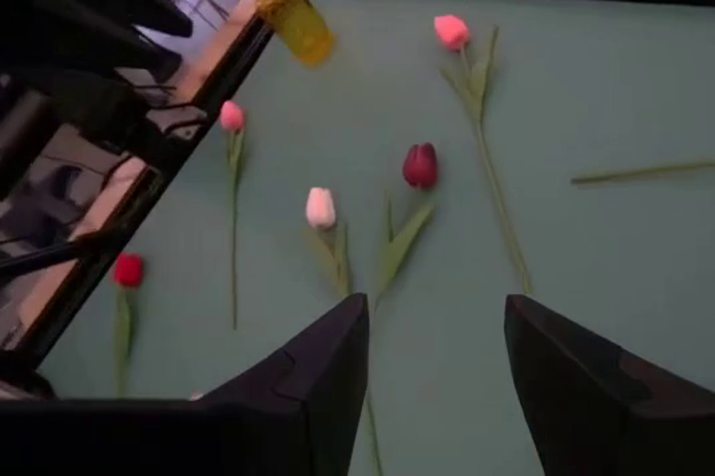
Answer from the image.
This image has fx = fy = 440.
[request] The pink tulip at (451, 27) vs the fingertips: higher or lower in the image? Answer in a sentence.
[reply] The pink tulip at (451, 27) is higher in the image.
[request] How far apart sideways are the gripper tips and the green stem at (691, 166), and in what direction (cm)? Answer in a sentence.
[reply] The lateral offset of the green stem at (691, 166) from the gripper fingertips is 21.6 cm right.
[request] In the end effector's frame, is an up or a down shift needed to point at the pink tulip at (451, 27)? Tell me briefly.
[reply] The gripper should go up.
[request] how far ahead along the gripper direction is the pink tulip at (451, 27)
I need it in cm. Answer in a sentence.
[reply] To be level with the pink tulip at (451, 27), the gripper must still advance 43.5 cm.
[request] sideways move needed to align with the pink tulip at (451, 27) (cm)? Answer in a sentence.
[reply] For the fingers to line up with the pink tulip at (451, 27), the hand should shift 4.5 cm right.
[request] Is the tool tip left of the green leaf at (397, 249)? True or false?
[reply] false
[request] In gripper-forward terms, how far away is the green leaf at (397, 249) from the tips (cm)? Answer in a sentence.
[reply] The green leaf at (397, 249) lies ahead of the gripper tips, along the gripper axis, by 28.6 cm.
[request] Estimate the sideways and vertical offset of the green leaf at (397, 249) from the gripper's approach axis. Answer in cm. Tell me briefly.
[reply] Move 1.3 cm left and 10.0 cm down.
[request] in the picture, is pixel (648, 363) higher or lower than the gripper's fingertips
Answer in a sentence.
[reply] Pixel (648, 363) is lower in the picture.
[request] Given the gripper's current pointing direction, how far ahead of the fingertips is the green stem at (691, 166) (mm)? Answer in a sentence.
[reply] The fingertips would draw even with the green stem at (691, 166) after a forward move of 238 mm.
